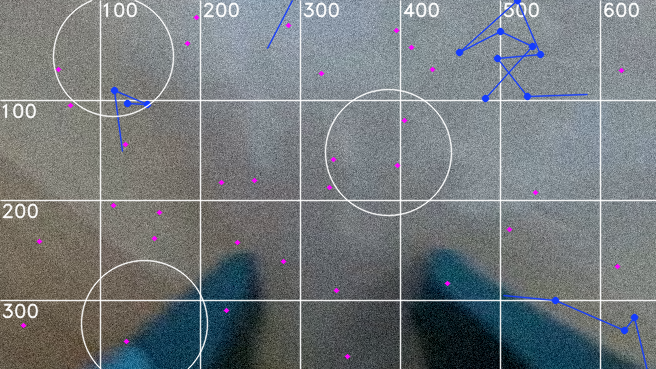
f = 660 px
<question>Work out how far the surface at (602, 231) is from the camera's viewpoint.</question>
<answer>9.8 cm.</answer>
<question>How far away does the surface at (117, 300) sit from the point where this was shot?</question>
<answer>9.6 cm.</answer>
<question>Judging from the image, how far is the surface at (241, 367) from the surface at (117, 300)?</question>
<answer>2.3 cm.</answer>
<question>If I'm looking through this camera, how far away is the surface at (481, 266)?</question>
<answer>9.7 cm.</answer>
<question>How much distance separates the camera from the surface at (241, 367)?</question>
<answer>8.6 cm.</answer>
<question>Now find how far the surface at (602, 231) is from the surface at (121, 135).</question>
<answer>7.2 cm.</answer>
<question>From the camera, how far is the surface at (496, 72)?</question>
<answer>9.7 cm.</answer>
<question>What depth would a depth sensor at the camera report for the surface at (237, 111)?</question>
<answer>9.6 cm.</answer>
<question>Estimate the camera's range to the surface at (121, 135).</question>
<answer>9.5 cm.</answer>
